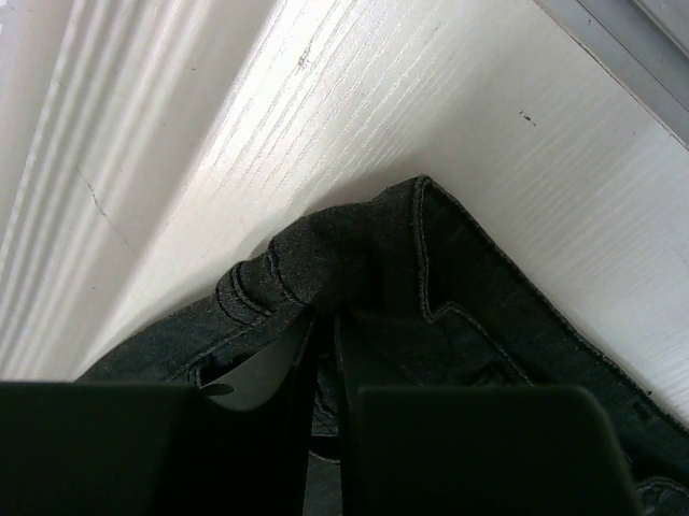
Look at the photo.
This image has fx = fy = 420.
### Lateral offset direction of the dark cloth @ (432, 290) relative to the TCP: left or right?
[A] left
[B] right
B

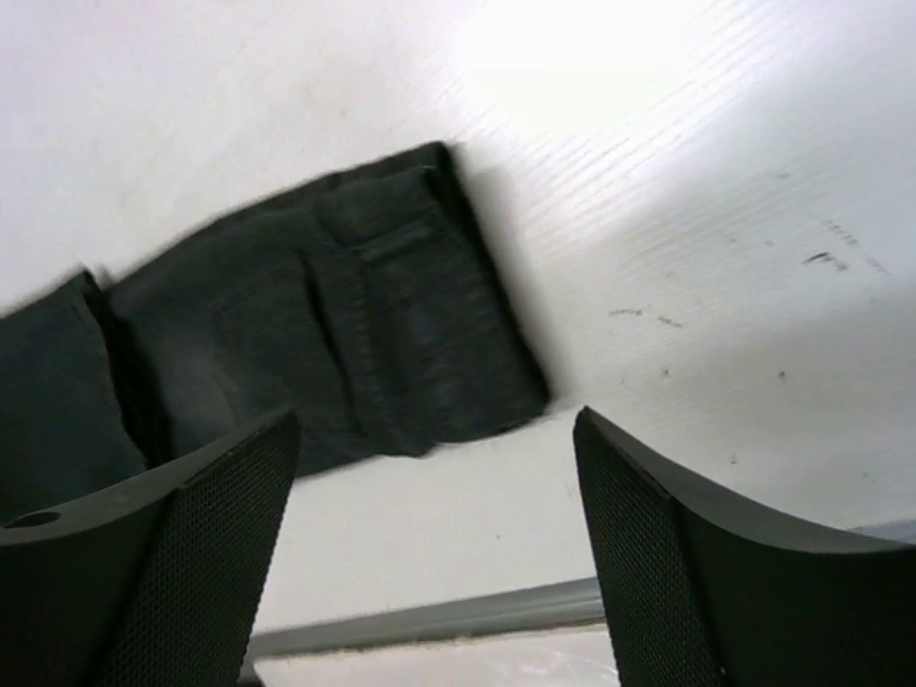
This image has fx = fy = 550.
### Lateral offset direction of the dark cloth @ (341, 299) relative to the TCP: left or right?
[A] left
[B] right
A

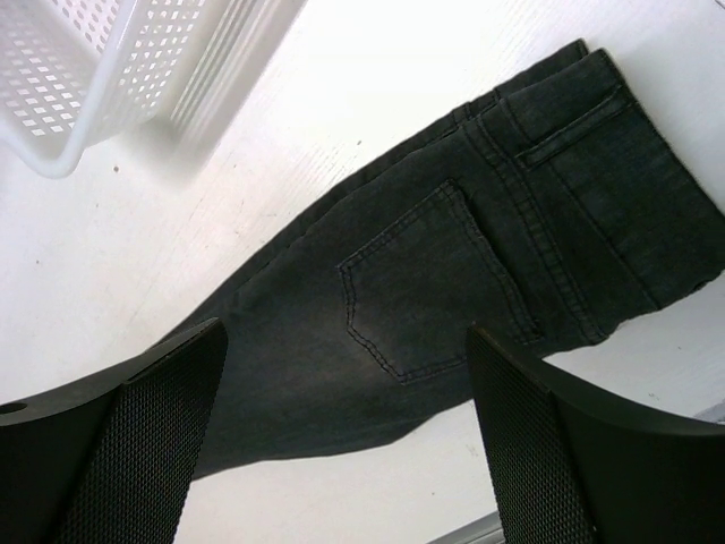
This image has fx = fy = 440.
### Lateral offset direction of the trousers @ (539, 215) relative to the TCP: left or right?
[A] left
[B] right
B

